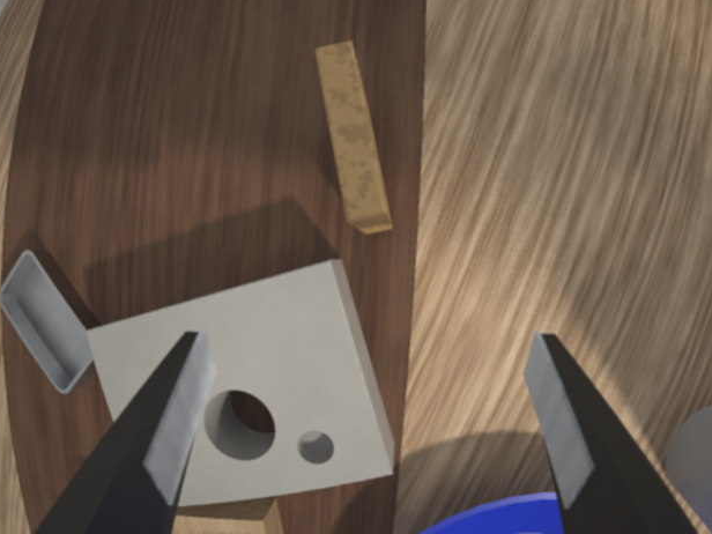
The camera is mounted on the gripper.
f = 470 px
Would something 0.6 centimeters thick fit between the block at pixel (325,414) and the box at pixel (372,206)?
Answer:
Yes
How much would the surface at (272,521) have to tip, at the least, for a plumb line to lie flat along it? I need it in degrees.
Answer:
0
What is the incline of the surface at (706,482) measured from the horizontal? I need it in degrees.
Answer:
85
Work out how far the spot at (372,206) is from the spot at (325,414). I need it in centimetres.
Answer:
7.8
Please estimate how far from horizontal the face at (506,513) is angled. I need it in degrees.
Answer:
37
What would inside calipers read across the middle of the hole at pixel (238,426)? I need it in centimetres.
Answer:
2.8
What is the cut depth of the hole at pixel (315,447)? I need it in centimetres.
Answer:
0.7
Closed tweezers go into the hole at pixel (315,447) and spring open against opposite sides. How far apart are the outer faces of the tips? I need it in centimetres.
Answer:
1.3
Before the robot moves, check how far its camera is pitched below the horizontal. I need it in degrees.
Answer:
84
